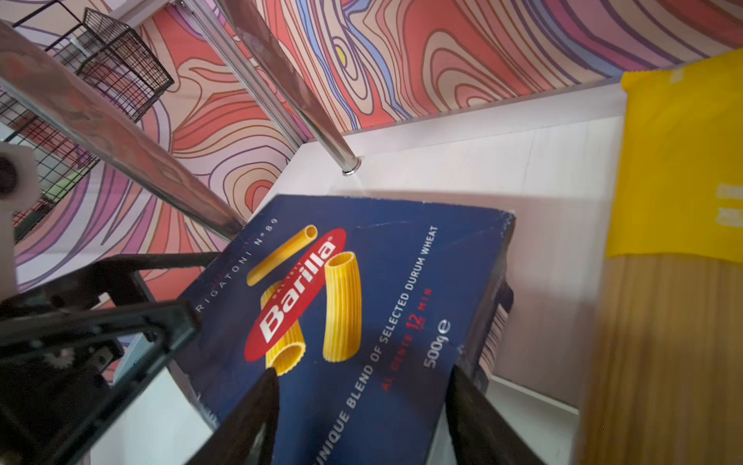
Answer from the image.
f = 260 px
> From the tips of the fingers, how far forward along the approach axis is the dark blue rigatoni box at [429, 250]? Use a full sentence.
Depth-wise, along the approach, the dark blue rigatoni box at [429, 250] lies in front of the fingers by 5cm.
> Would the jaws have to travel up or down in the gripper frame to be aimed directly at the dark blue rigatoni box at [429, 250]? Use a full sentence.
In the end effector's frame, pointing straight at the dark blue rigatoni box at [429, 250] requires the gripper to move up.
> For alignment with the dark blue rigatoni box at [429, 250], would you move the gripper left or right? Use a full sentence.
The dark blue rigatoni box at [429, 250] is positioned to the gripper's right.
